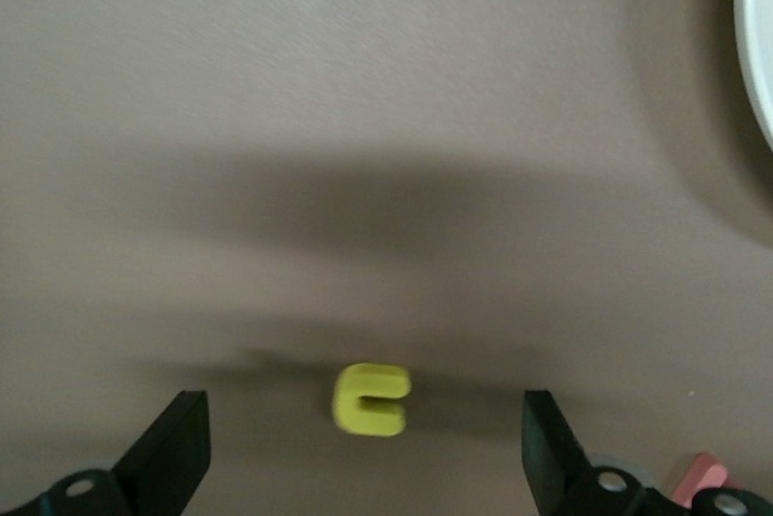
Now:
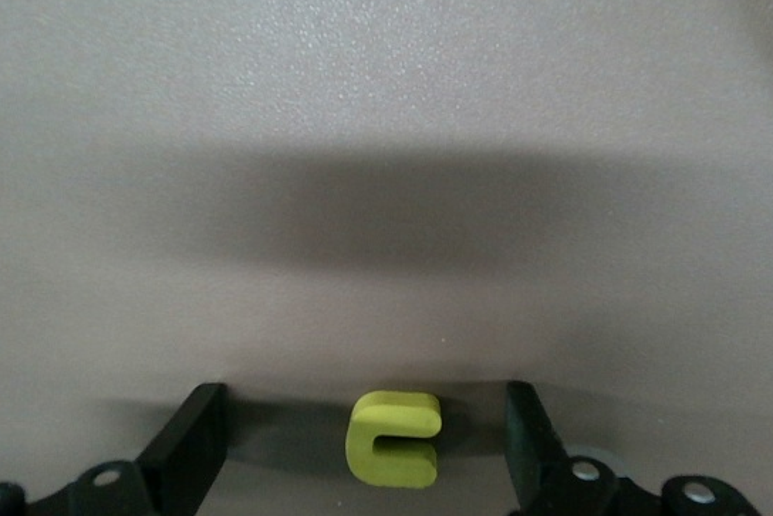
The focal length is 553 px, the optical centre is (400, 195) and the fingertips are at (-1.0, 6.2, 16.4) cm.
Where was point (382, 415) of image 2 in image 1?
[364, 381]
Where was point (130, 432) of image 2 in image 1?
[149, 385]
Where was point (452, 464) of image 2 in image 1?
[419, 417]
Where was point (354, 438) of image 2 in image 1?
[341, 397]
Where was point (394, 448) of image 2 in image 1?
[372, 405]
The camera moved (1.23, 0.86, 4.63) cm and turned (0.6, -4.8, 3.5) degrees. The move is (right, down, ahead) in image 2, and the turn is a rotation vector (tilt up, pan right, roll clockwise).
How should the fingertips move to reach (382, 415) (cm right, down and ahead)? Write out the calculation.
Same point in image 1: (364, 381)
Lens distortion: small
Without the rotation = (364, 381) rotated by (-0.6, 4.8, -3.5) degrees = (422, 388)
Parallax in x = 422 - 382 = 40 px
Pixels from centre = 422 - 400 = 22 px
Depth = (focal length * move right - pixels from centre * move ahead) / parallax = (553 * 1.23 - 22 * 4.63) / 40 = (680.19 - 101.86) / 40 = 578.33 / 40 = 14.5 cm
Right of the camera = (x - centre x) * depth / focal length = (382 - 400) * 14.5 / 553 = -0.5 cm
Down from the camera = (y - centre y) * depth / focal length = (415 - 195) * 14.5 / 553 = 5.8 cm
From the fingertips = (right, down, depth) - fingertips = (-0.5, 5.8, 14.5) - (-1.0, 6.2, 16.4) = (0.5, -0.4, -1.9) cm
Between the fingers? yes
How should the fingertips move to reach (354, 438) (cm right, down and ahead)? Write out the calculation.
Same point in image 1: (341, 397)
Lens distortion: small
Without the rotation = (341, 397) rotated by (-0.6, 4.8, -3.5) degrees = (400, 404)
Parallax in x = 400 - 354 = 46 px
Pixels from centre = 400 - 400 = 0 px
Depth = (focal length * move right - pixels from centre * move ahead) / parallax = (553 * 1.23 - 0 * 4.63) / 46 = (680.19 - 0) / 46 = 680.19 / 46 = 14.8 cm
Right of the camera = (x - centre x) * depth / focal length = (354 - 400) * 14.8 / 553 = -1.2 cm
Down from the camera = (y - centre y) * depth / focal length = (438 - 195) * 14.8 / 553 = 6.5 cm
From the fingertips = (right, down, depth) - fingertips = (-1.2, 6.5, 14.8) - (-1.0, 6.2, 16.4) = (-0.2, 0.3, -1.6) cm
Between the fingers? yes
